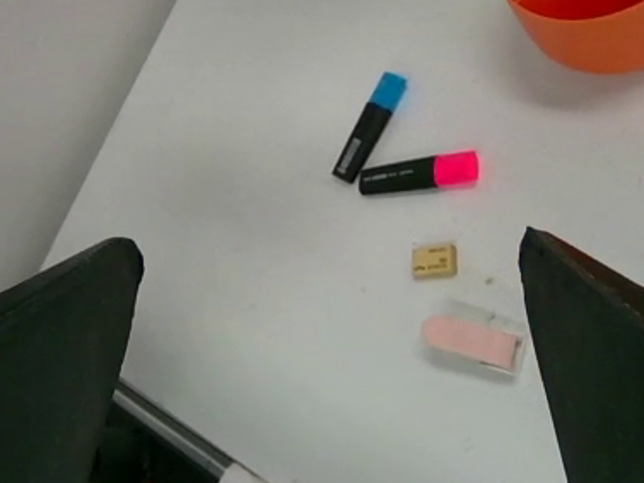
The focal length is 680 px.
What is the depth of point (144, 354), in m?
0.645
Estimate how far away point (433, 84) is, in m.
0.590
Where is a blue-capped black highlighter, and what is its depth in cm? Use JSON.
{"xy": [369, 128], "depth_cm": 59.0}
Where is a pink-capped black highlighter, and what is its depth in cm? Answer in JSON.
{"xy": [417, 173], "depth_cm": 54.3}
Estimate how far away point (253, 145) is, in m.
0.677
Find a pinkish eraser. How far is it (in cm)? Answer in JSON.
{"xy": [472, 338], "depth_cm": 44.8}
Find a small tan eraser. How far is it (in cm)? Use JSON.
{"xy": [434, 256], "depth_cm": 51.1}
